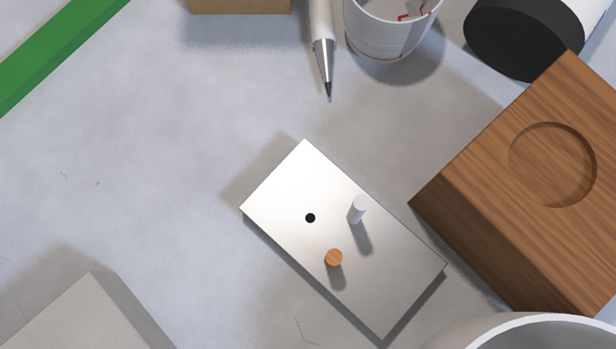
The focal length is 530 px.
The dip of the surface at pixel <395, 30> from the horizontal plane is 90 degrees.
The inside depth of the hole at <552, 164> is 0.004m.
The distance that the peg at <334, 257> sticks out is 0.030m.
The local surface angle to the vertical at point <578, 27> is 49 degrees.
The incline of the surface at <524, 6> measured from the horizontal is 15 degrees.
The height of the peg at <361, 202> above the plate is 0.047m.
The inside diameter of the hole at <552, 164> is 0.035m.
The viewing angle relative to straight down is 12 degrees.
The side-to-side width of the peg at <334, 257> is 0.008m.
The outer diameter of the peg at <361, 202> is 0.007m.
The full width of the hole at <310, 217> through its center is 0.005m.
